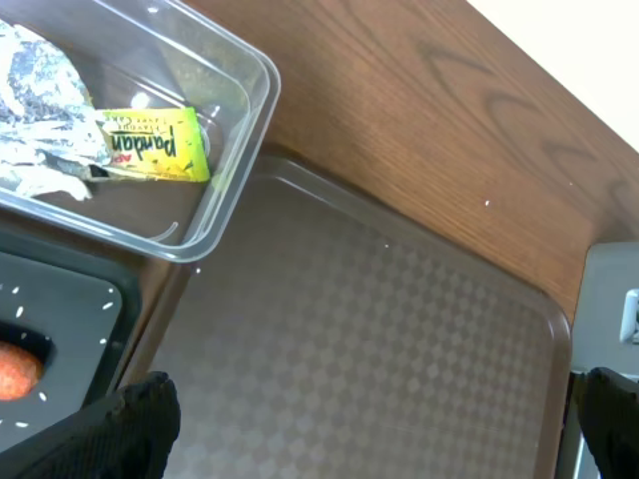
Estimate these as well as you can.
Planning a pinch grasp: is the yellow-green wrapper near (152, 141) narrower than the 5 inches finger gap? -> yes
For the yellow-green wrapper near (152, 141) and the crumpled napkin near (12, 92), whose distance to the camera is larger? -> the yellow-green wrapper
